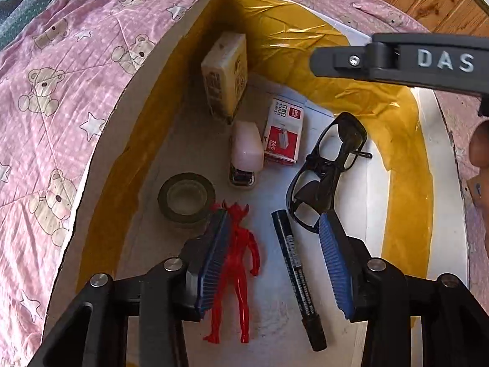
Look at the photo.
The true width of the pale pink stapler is 0.027 m.
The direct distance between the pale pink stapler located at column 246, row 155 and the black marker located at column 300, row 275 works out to 0.111 m.
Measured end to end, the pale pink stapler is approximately 0.059 m.
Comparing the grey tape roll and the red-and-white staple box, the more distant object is the red-and-white staple box.
